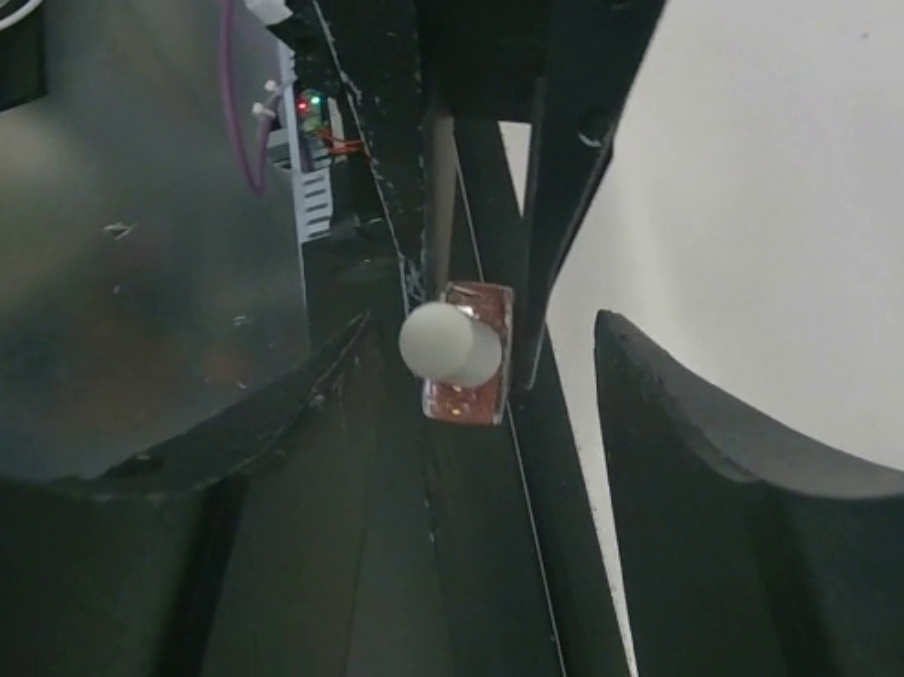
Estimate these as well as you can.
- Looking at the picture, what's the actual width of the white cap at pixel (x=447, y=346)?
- 1.5 cm.
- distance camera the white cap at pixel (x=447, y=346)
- 14.3 cm.
